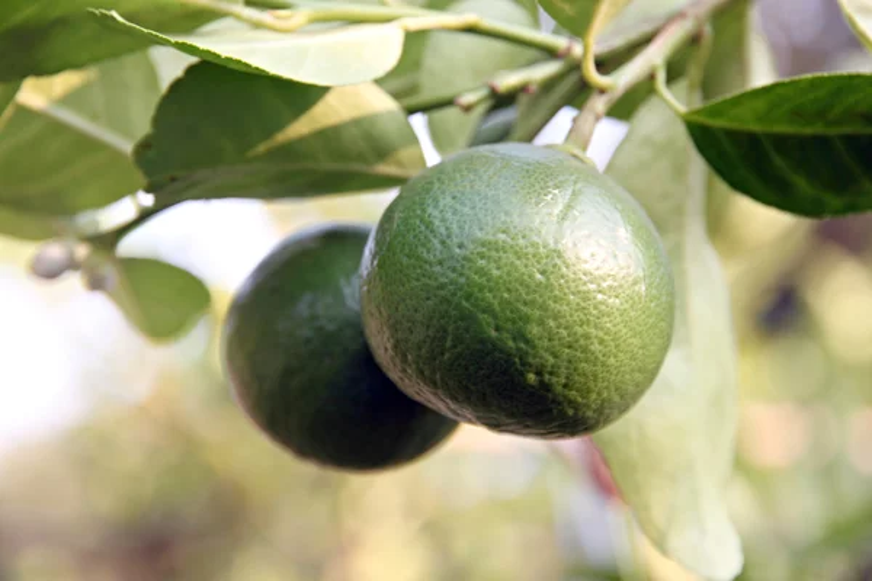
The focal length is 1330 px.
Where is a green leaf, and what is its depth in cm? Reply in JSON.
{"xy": [287, 51], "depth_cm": 23.3}
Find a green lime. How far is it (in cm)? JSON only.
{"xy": [519, 292], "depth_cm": 22.5}
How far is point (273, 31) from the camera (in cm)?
24.6
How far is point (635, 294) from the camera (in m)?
0.233
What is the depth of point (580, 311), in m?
0.228
